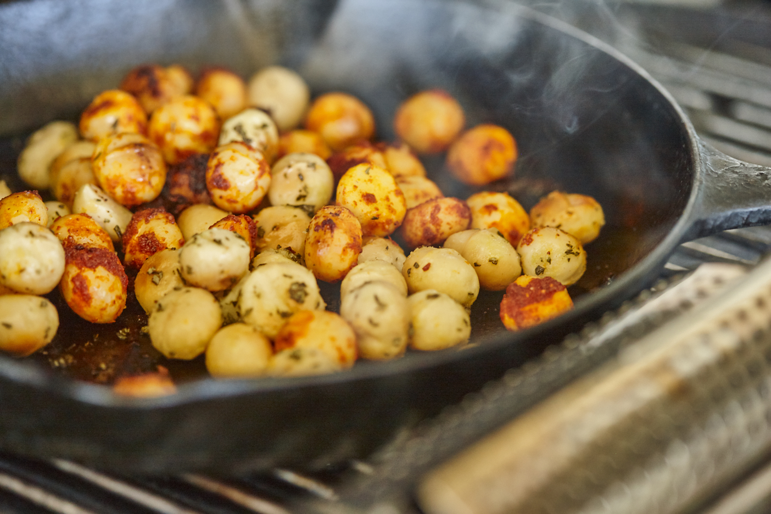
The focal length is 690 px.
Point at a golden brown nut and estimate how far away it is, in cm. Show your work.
Position in the image: (319, 335)
Edge pixels: (281, 327), (355, 344)
Size in pixels = sqrt((355 - 281)^2 + (344 - 327)^2) = 76 px
Actual size: about 1.9 cm
Depth = focal length * actual size / size in pixels = 690 * 1.9 / 76 = 17.2 cm
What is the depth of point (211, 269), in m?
0.186
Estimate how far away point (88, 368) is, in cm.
19.0
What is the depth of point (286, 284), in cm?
18.5
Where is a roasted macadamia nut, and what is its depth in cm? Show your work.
Position in the image: (278, 296)
Edge pixels: (238, 311), (315, 280)
Size in pixels = sqrt((315 - 238)^2 + (311 - 280)^2) = 83 px
Actual size: about 2.2 cm
Depth = focal length * actual size / size in pixels = 690 * 2.2 / 83 = 18.3 cm
